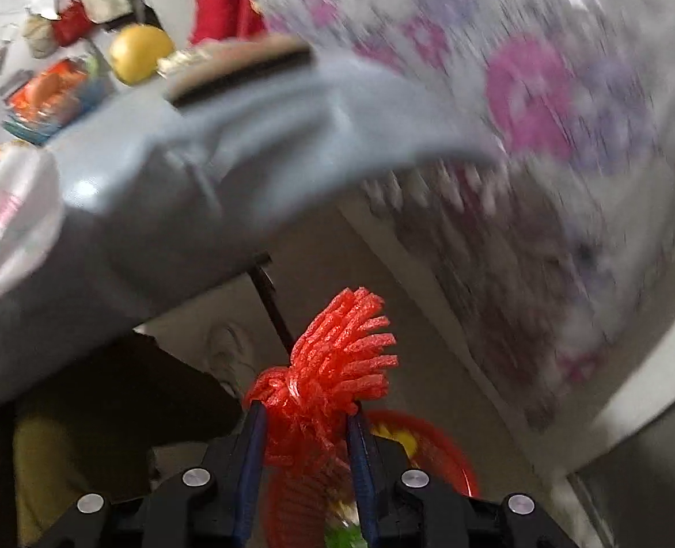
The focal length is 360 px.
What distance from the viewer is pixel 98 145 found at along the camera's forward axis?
0.23m

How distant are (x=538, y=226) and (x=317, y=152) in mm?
197

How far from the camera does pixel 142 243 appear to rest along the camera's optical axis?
0.16 meters

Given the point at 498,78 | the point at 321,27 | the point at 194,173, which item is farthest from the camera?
the point at 321,27

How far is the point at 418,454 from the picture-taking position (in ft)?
1.08

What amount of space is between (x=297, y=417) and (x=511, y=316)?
29.9 centimetres

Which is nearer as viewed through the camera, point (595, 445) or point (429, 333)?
point (595, 445)

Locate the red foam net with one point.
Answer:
[334, 368]

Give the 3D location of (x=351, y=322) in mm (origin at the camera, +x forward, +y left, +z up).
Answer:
(121, -5, -16)

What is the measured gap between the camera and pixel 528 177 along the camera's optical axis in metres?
0.25

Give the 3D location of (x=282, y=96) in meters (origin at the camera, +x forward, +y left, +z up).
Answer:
(0.162, 0.026, 0.090)

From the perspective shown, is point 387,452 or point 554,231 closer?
point 387,452

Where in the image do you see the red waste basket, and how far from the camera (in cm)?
(444,466), 31.2 cm

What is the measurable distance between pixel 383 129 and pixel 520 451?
714 millimetres

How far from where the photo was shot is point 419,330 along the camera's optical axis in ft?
2.83

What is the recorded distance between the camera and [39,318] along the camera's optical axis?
158mm

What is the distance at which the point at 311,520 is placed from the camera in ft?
1.06

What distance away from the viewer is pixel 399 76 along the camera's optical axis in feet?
0.56

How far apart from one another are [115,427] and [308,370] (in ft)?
0.78
